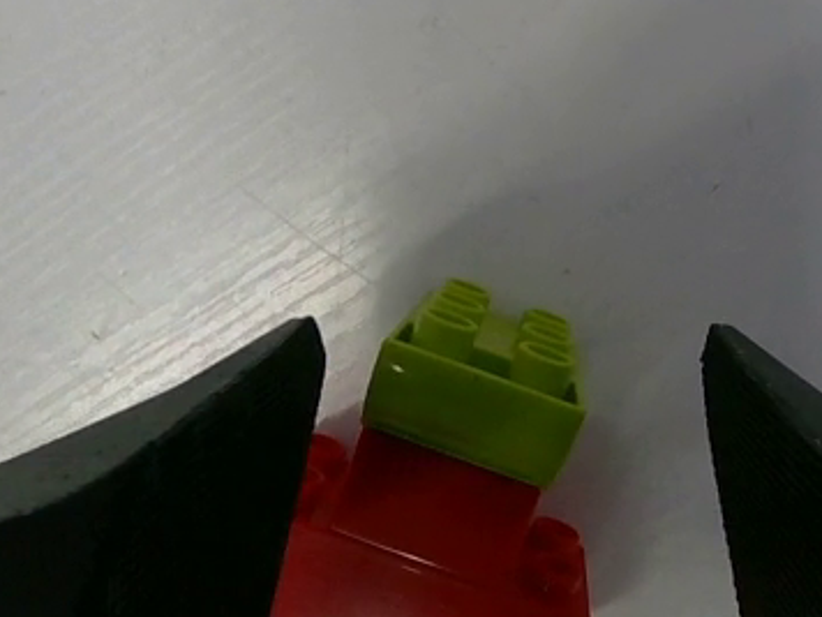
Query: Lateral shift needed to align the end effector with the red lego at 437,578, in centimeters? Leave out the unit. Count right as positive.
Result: -1.1
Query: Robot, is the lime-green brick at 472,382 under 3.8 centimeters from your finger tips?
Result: yes
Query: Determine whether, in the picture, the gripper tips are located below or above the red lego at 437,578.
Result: above
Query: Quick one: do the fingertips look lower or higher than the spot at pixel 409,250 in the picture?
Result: lower
